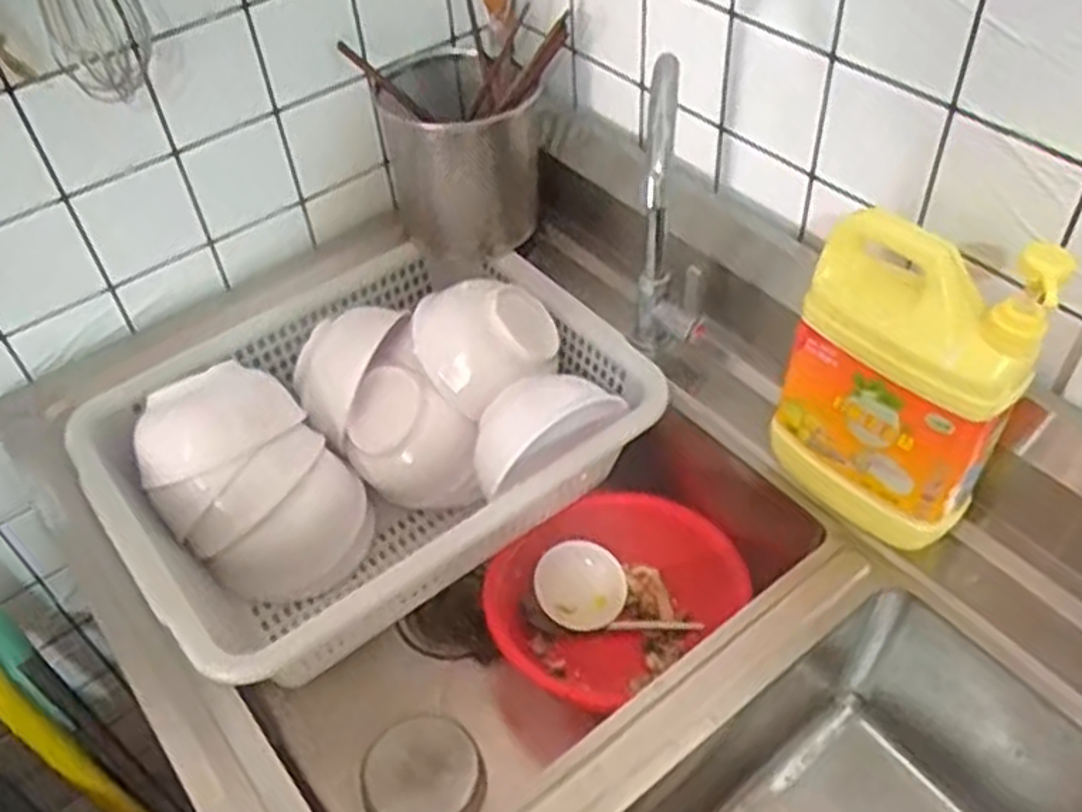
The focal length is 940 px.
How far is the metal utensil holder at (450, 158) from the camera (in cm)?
94.2
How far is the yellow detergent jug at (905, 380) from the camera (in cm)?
61.9
